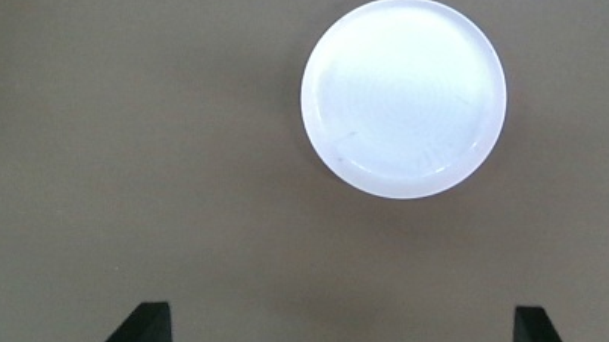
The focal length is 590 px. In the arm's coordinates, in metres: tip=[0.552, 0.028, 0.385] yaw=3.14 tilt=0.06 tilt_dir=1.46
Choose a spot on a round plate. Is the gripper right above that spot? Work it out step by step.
Round plate: at (405, 97)
Spot straight below the gripper: (373, 99)
Error right in the picture ~ 0.029 m
Error up in the picture ~ 0.001 m
Picture right, in the arm's axes = (cos(yaw), sin(yaw)) = (cos(3.14), sin(3.14)) = (-1.000, 0.002)
Picture up, in the arm's axes = (-sin(yaw), cos(yaw)) = (-0.002, -1.000)
Move = error right * picture right + error up * picture up = 0.029 * (-1.000, 0.002) + 0.001 * (-0.002, -1.000) = (-0.029, -0.001) m
New position = tip + move = (0.552, 0.028) + (-0.029, -0.001) = (0.523, 0.027) m
Length of the move = sqrt((-0.029)**2 + (-0.001)**2) = 0.029 m
Lined up (within 0.02 m)? 0.029 >= 0.02, so no
